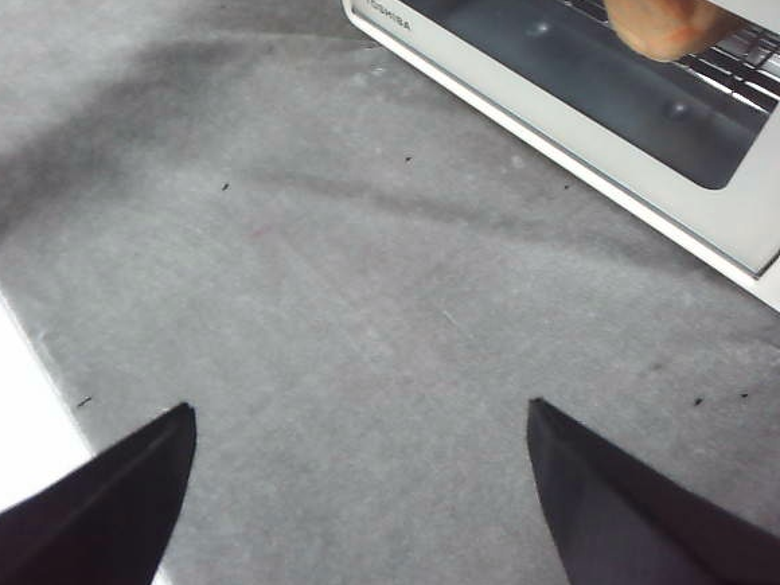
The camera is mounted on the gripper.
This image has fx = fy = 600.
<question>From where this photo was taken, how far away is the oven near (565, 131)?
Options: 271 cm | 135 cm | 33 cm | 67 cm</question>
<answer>33 cm</answer>
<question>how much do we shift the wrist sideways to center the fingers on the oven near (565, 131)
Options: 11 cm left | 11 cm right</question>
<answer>11 cm right</answer>
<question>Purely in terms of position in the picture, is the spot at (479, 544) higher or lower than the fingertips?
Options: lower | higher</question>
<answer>lower</answer>
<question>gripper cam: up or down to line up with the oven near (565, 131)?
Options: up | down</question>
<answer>up</answer>
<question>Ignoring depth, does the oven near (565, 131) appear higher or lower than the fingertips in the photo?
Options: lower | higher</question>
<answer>higher</answer>
